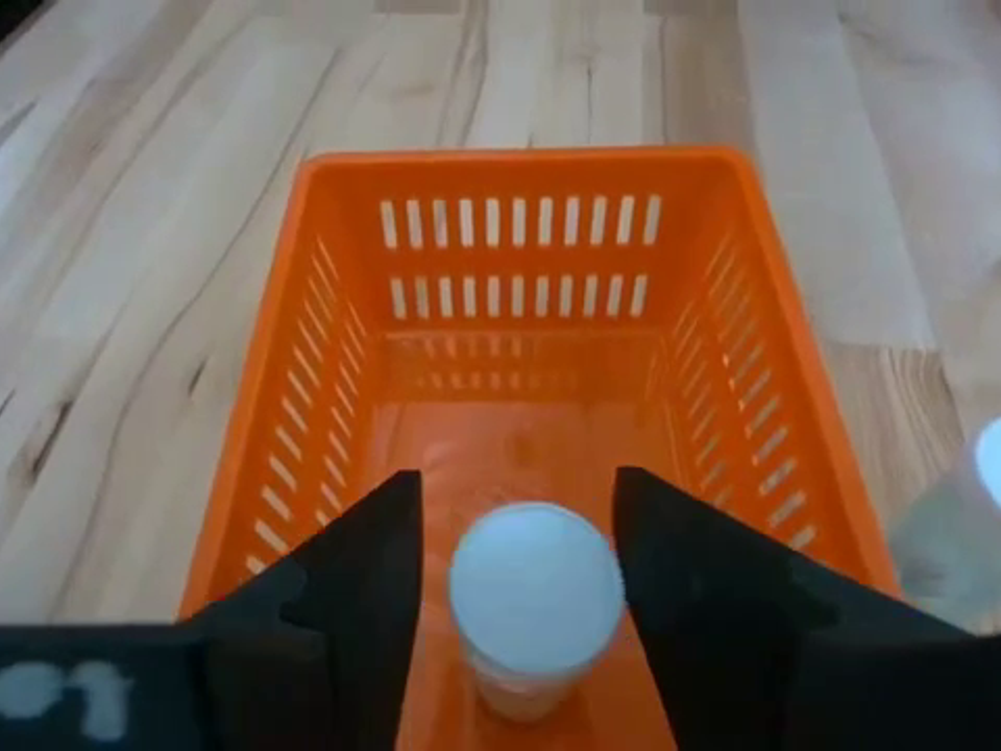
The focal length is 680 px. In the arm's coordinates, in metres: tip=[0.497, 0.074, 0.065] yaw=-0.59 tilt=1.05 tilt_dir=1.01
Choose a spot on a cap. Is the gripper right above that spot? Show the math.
Cap: at (480, 574)
Where the gripper would land: (523, 630)
Error right in the image ≈ -0.007 m
Error up in the image ≈ -0.019 m (as if seen from straight overhead; perspective puts the point's pixel above the landing spot)
Image right, in the arm's axes = (cos(yaw), sin(yaw)) = (cos(-0.59), sin(-0.59)) = (0.831, -0.556)
Image up, in the arm's axes = (-sin(yaw), cos(yaw)) = (0.556, 0.831)
Move = error right × image right + error up × image up = -0.007 × (0.831, -0.556) + (-0.019) × (0.556, 0.831) = (-0.016, -0.012) m
Target = tip + move = (0.497, 0.074) + (-0.016, -0.012) = (0.481, 0.062) m
Length of the move = √((-0.016)² + (-0.012)²) = 0.02000 m
Lined up (within 0.02 m)? 0.02000 ≥ 0.02, so no
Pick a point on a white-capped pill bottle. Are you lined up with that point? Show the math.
White-capped pill bottle: at (526, 595)
Where the gripper would land: (523, 630)
Error right in the image ≈ -0.002 m
Error up in the image ≈ -0.022 m (as if seen from straight overhead; perspective puts the point's pixel above the landing spot)
Image right, in the arm's axes = (cos(yaw), sin(yaw)) = (cos(-0.59), sin(-0.59)) = (0.831, -0.556)
Image up, in the arm's axes = (-sin(yaw), cos(yaw)) = (0.556, 0.831)
Move = error right × image right + error up × image up = -0.002 × (0.831, -0.556) + (-0.022) × (0.556, 0.831) = (-0.014, -0.017) m
Target = tip + move = (0.497, 0.074) + (-0.014, -0.017) = (0.483, 0.057) m
Length of the move = √((-0.014)² + (-0.017)²) = 0.022 m
Lined up (within 0.02 m)? 0.022 ≥ 0.02, so no
